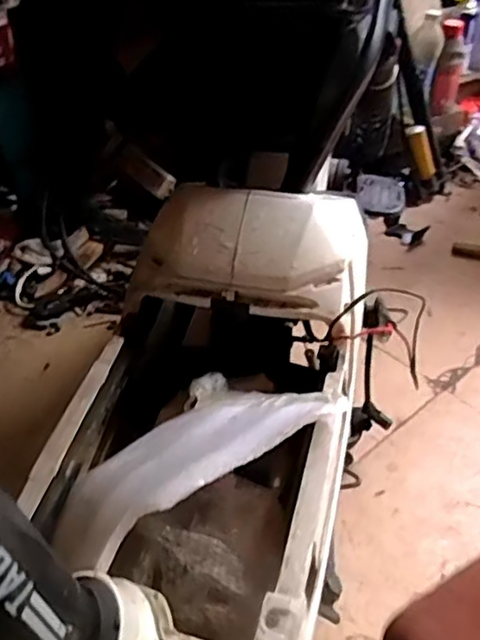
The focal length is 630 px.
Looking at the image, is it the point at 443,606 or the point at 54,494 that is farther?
the point at 54,494

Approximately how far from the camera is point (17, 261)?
109.7 cm

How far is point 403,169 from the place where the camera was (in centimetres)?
150.8

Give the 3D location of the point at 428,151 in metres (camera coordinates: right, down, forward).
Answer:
(0.425, -0.379, 1.474)

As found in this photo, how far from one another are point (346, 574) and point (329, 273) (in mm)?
400

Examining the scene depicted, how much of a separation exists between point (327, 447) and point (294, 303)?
152mm

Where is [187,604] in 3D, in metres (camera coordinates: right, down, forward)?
(-0.043, 0.229, 0.490)

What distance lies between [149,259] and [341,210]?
206 millimetres

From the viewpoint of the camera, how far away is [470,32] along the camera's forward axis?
1.535 m

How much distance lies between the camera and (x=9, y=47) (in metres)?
1.145

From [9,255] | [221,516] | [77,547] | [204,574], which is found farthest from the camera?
[9,255]

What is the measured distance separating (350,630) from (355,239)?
0.455 meters

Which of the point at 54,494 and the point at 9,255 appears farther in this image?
the point at 9,255

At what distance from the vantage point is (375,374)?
1.050 meters

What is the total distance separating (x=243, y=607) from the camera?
0.477 metres

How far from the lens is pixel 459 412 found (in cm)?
99.8

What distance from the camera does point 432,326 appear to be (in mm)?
1156

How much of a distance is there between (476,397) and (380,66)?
55.1 cm

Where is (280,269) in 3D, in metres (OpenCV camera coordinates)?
(0.038, -0.047, 0.608)

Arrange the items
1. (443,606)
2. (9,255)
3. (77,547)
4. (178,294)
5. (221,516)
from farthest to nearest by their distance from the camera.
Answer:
1. (9,255)
2. (178,294)
3. (221,516)
4. (77,547)
5. (443,606)

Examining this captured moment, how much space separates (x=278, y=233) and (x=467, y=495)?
0.506 m

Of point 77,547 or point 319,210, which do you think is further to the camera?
point 319,210

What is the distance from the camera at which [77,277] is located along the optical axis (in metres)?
1.189
